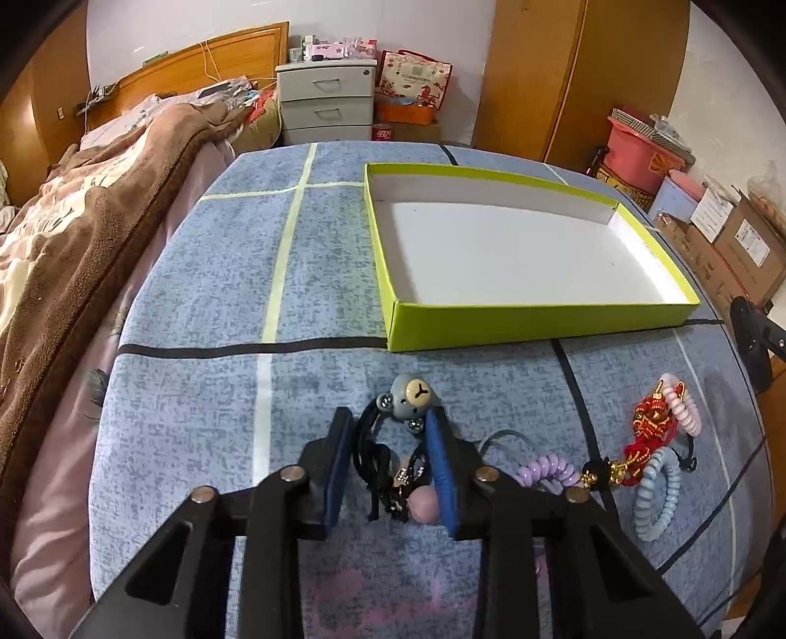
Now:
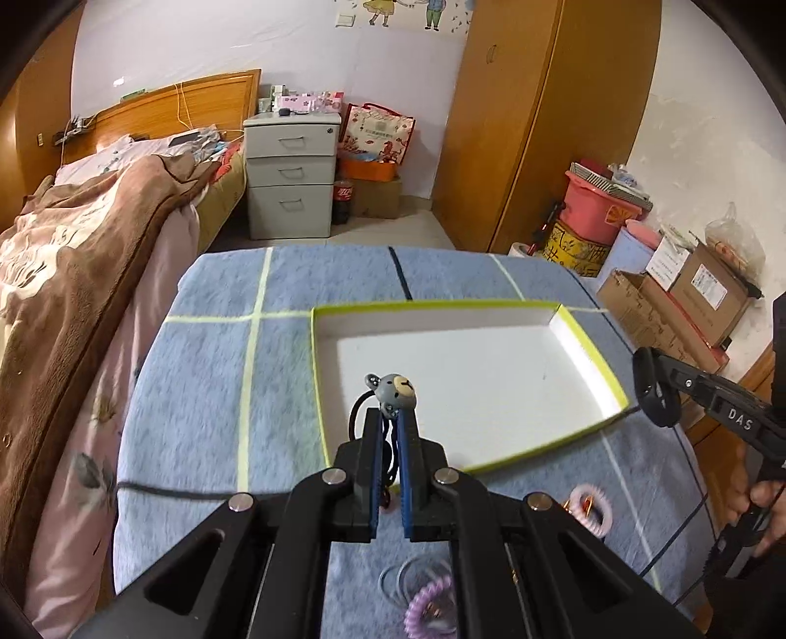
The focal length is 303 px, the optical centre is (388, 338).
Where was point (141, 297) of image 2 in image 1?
[174, 217]
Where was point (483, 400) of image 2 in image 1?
[555, 269]
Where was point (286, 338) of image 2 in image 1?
[334, 201]
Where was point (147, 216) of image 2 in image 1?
[180, 146]
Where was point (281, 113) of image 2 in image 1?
[314, 59]
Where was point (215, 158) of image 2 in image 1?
[248, 103]
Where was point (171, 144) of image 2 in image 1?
[200, 96]
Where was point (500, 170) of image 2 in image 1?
[542, 112]
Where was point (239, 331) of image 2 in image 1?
[281, 198]
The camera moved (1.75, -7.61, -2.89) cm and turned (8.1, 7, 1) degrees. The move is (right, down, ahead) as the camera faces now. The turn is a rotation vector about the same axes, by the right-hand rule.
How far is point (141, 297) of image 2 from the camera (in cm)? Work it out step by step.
In image 1: (174, 217)
Lens distortion: too large to triangulate
Depth ≈ 41.7 cm
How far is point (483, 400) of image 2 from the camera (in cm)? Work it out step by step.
In image 1: (555, 269)
Lens distortion: too large to triangulate
Depth ≈ 24.2 cm
